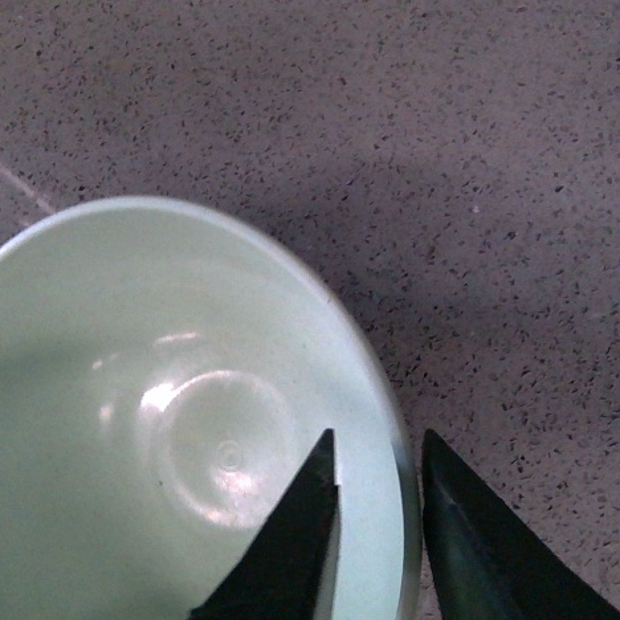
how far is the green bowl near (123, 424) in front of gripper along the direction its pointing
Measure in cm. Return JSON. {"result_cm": 5.1}
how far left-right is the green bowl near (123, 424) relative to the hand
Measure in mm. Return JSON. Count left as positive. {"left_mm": 70}
